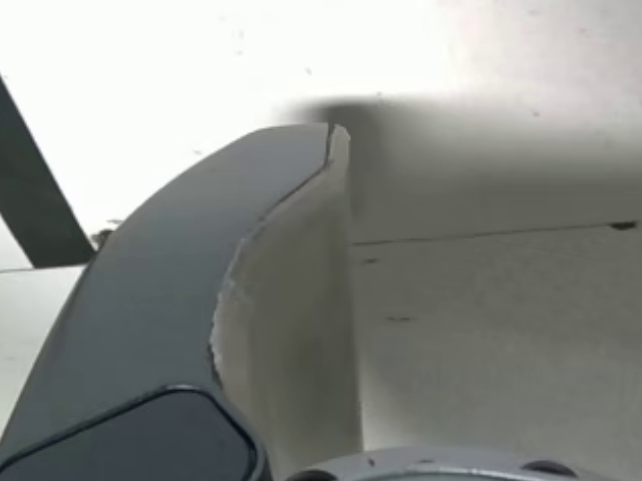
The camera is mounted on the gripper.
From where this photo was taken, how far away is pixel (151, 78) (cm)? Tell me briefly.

The distance between the lens and pixel (151, 78) is 15 cm.

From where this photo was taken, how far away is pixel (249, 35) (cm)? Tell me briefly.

The distance between the lens and pixel (249, 35) is 14 cm.

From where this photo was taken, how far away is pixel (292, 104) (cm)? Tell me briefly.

The distance between the lens and pixel (292, 104) is 15 cm.

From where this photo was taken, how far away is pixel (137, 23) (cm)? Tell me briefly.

The distance between the lens and pixel (137, 23) is 15 cm.

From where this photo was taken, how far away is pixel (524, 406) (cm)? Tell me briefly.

The distance between the lens and pixel (524, 406) is 18 cm.

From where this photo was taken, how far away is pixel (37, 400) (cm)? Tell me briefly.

The distance between the lens and pixel (37, 400) is 8 cm.

